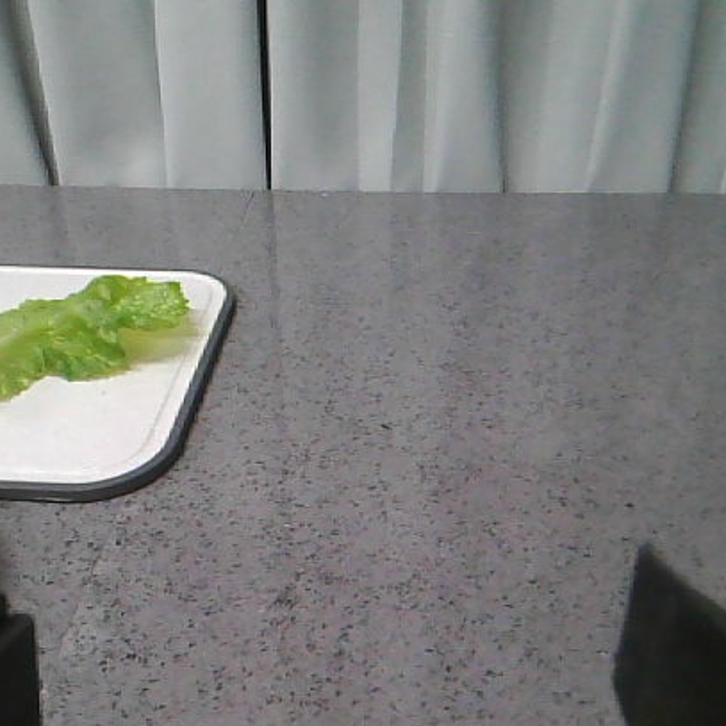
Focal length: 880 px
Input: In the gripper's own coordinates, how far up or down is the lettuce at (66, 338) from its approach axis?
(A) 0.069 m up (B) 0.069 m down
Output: (B) 0.069 m down
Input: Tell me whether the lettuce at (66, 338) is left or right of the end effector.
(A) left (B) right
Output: (A) left
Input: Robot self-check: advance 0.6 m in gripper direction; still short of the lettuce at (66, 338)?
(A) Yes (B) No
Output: (B) No
